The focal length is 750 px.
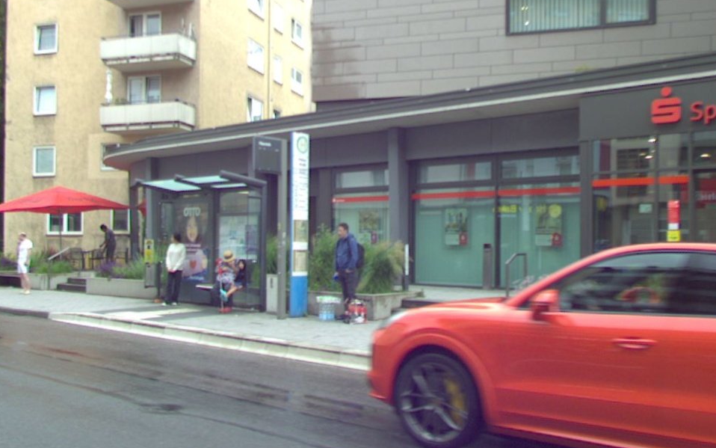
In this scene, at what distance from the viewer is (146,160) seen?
974 inches

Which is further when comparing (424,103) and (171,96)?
(171,96)

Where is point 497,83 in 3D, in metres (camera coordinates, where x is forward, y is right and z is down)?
(19.21, 3.52, -3.49)

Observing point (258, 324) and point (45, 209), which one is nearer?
point (258, 324)

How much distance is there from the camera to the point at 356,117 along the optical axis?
18.2 m

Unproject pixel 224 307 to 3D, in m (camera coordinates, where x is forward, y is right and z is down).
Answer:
(15.02, -2.72, 1.65)

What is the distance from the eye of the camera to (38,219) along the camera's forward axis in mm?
32969

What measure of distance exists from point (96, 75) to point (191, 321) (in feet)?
72.7

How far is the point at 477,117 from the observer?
17182mm

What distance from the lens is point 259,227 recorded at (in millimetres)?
15238

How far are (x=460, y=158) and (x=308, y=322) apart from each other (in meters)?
6.37

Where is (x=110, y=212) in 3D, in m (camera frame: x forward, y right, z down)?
(32.01, -10.80, -0.49)

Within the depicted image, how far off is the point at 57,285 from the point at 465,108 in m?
13.3

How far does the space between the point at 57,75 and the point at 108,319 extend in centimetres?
2261

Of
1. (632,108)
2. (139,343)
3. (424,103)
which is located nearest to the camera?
(139,343)

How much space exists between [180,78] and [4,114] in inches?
447

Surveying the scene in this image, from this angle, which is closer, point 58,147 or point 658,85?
point 658,85

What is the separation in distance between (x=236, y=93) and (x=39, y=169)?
958cm

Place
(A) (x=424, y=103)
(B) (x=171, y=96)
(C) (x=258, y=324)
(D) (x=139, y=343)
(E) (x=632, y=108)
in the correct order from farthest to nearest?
(B) (x=171, y=96) > (A) (x=424, y=103) > (E) (x=632, y=108) > (C) (x=258, y=324) > (D) (x=139, y=343)

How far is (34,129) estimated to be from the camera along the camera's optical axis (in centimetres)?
3321

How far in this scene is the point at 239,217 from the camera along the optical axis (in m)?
15.7

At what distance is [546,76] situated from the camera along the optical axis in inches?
634

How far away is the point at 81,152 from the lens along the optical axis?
3243 centimetres
